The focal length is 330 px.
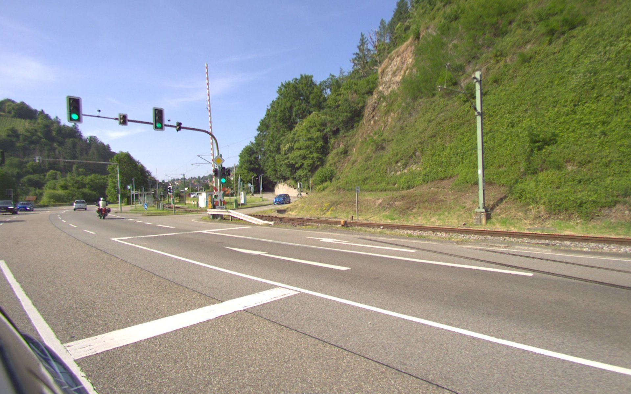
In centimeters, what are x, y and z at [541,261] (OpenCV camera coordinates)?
(566, 156, 804)

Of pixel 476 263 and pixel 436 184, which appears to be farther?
pixel 436 184

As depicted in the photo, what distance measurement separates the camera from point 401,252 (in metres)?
9.93

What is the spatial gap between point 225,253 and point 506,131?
2060cm

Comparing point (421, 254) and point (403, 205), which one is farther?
point (403, 205)

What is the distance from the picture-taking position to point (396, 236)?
44.6 ft

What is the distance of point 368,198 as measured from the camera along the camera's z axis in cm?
2765

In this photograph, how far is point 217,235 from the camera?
1622cm

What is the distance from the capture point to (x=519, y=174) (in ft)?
61.4

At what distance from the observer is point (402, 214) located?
21.7 metres

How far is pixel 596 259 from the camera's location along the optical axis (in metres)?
8.03

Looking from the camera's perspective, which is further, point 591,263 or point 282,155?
point 282,155

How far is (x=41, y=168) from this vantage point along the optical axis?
3601cm

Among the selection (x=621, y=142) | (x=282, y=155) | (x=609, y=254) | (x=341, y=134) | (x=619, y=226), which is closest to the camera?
(x=609, y=254)

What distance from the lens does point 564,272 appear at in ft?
22.3

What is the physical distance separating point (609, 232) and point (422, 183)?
12.8 m

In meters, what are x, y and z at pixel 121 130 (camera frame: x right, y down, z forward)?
(-10.87, -3.62, 18.80)

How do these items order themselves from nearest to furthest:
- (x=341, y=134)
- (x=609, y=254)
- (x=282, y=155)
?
1. (x=609, y=254)
2. (x=341, y=134)
3. (x=282, y=155)

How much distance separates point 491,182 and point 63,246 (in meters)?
22.0

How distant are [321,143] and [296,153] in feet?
20.3

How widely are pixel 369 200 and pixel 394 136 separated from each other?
30.8ft

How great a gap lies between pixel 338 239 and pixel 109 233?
13.8 m

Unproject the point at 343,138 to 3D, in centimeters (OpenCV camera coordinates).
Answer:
(682, -1153, 6791)
